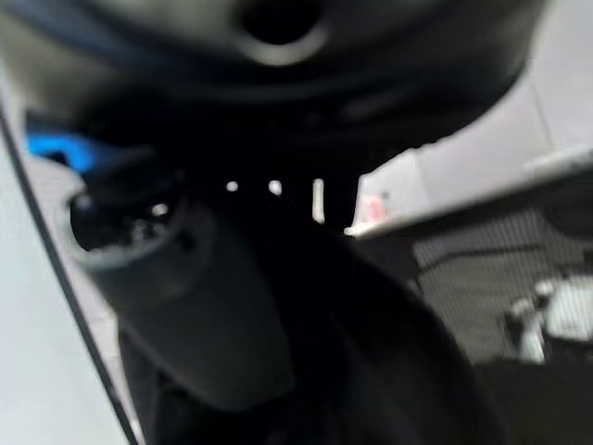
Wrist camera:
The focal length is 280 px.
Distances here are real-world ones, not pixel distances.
- Please estimate how far the point at (271, 299) lies from the point at (80, 28).
- Roughly 0.06 meters in a straight line.
- Range to the point at (208, 362)?
- About 0.06 meters from the camera.
- I'd like the distance from the camera to the point at (266, 332).
- The depth is 0.07 meters.
